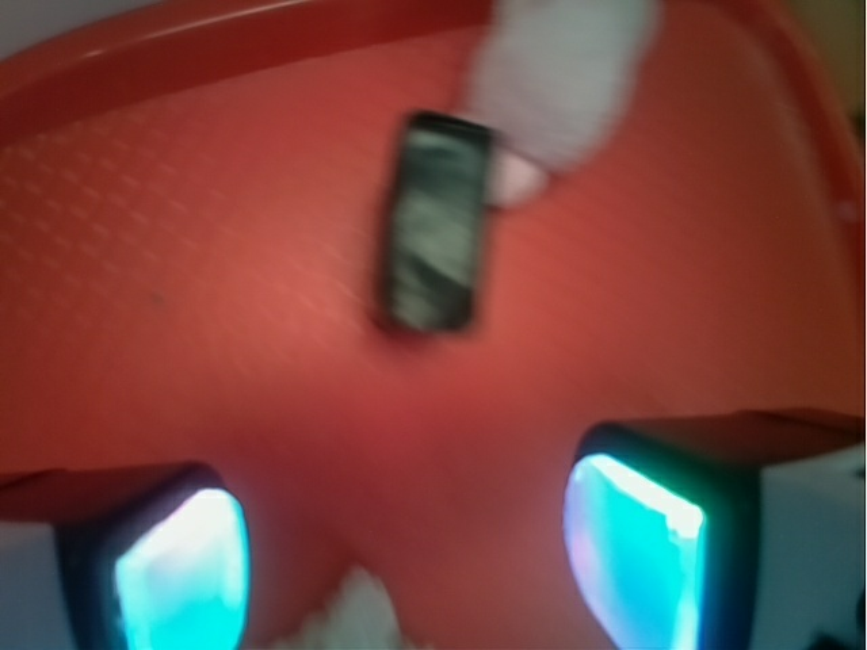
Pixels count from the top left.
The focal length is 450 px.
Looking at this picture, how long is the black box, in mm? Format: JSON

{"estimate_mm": 46}

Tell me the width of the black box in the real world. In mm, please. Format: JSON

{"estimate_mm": 20}

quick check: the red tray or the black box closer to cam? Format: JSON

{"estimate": "black box"}

